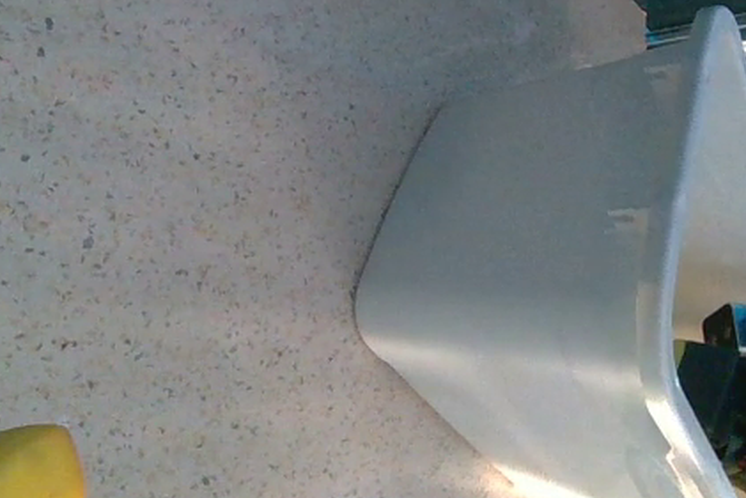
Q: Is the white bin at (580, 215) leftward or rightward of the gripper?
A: right
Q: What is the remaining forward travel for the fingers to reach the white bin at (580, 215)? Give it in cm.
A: 21.0 cm
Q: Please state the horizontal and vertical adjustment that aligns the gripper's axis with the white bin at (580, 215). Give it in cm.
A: right: 7.2 cm / down: 6.8 cm
